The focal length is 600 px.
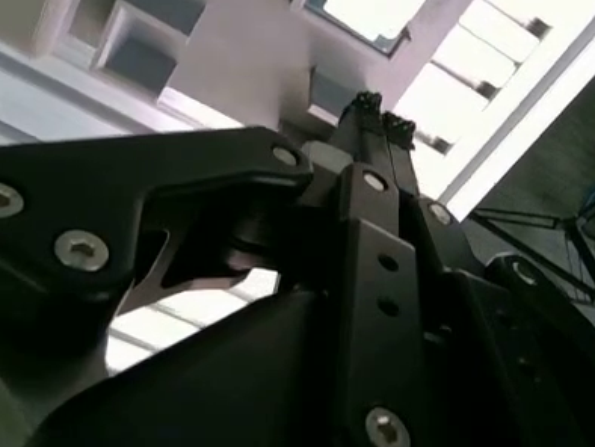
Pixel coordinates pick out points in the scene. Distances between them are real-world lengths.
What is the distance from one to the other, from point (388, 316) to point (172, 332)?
36.4cm

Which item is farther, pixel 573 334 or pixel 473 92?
pixel 473 92

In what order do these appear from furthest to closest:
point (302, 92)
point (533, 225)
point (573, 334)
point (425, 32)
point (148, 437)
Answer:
point (533, 225) > point (302, 92) > point (425, 32) > point (573, 334) > point (148, 437)

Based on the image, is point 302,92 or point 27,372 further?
point 302,92

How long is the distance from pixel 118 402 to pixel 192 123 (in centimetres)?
27.9

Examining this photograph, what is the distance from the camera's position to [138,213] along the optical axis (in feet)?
0.28

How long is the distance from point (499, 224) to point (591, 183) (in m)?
0.25

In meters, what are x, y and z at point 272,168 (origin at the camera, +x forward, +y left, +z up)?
(0.108, 0.004, 0.010)

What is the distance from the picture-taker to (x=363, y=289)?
0.09 meters

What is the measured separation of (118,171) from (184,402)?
3.9 cm

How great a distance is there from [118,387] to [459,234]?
0.08m

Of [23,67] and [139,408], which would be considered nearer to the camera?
[139,408]

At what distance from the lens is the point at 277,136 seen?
118mm

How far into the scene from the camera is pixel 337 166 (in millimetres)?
132

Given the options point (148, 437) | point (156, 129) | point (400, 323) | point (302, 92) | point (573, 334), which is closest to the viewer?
point (148, 437)

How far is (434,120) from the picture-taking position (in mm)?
322

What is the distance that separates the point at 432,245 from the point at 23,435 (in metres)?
0.07

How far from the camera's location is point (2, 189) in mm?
78

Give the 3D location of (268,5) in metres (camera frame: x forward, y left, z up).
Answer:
(0.282, 0.014, 0.105)

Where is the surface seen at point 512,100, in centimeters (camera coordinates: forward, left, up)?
(31.2, -11.5, 6.6)

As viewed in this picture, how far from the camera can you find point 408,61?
0.30 m

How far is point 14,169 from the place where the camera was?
0.08 metres

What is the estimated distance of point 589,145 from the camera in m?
1.27
